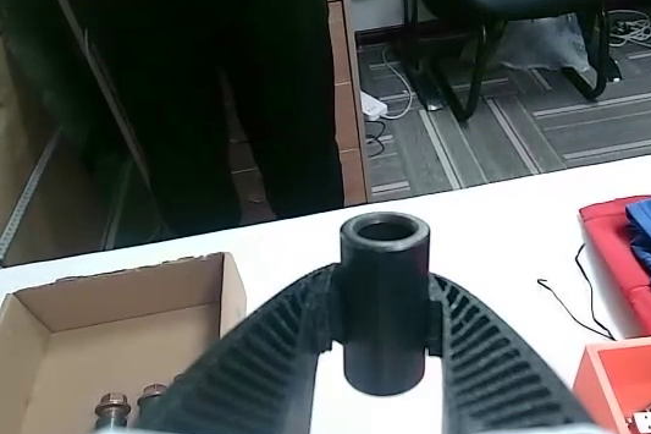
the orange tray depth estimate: 11.8 inches
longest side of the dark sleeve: 1.9 inches
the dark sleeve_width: 0.8 inches
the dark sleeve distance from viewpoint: 5.1 inches
